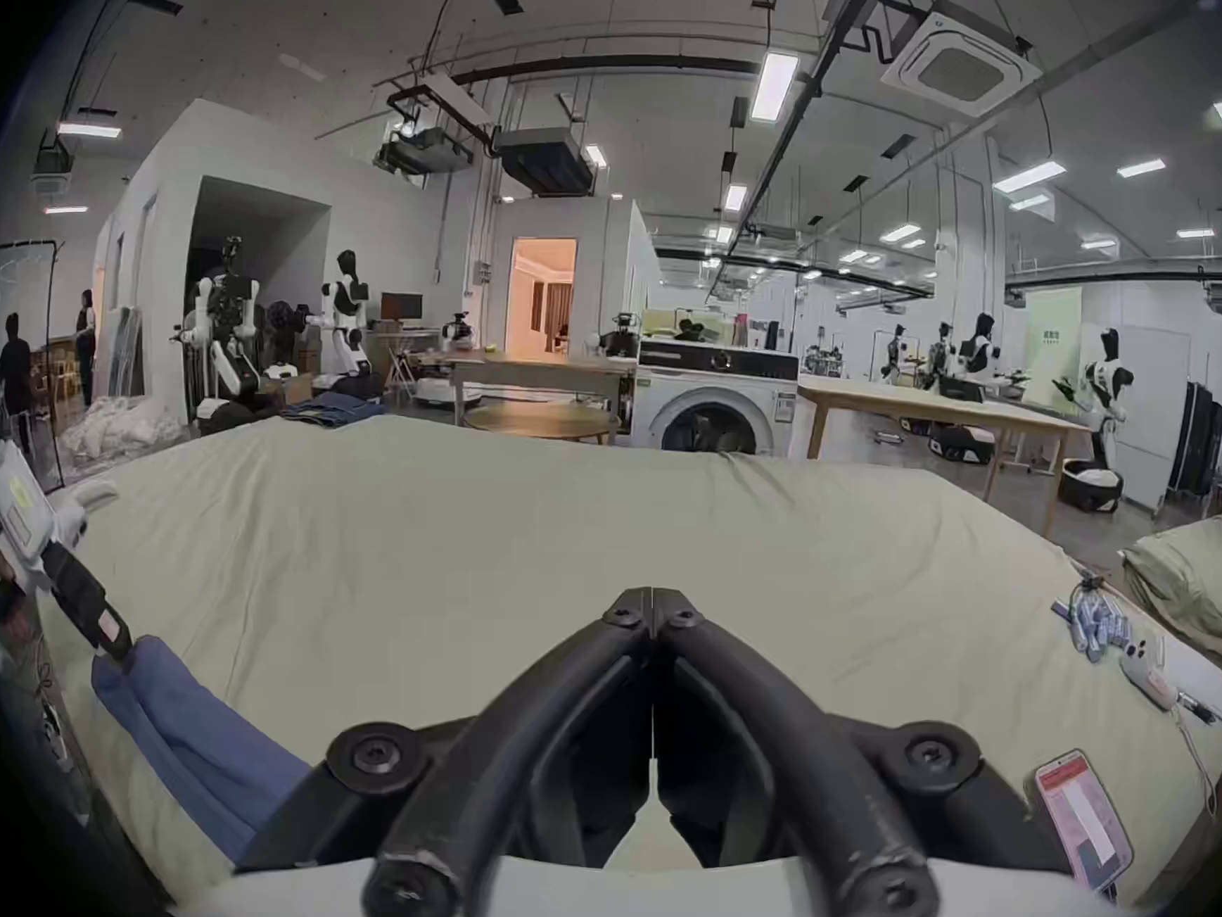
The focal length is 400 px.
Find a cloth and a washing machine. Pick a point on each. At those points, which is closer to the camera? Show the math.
Cloth: at (386, 568), depth: about 38.5 cm
Washing machine: at (701, 395), depth: about 138.8 cm
Comparison: 38.5 < 138.8
Answer: cloth
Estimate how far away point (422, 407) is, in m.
3.69
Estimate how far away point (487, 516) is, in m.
0.56
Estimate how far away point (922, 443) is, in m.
4.01
